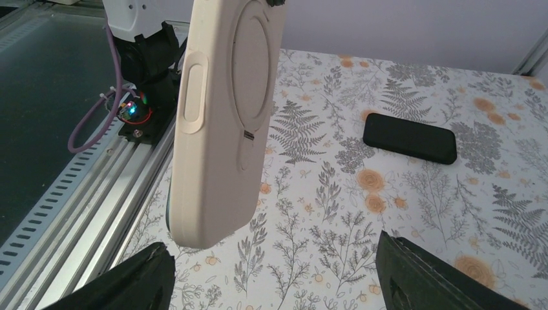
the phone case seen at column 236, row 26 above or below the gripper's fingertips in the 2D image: above
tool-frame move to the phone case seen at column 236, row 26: 1.7 centimeters left, 7.2 centimeters up and 3.9 centimeters forward
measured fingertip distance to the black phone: 44.3 centimeters
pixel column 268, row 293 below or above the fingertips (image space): below
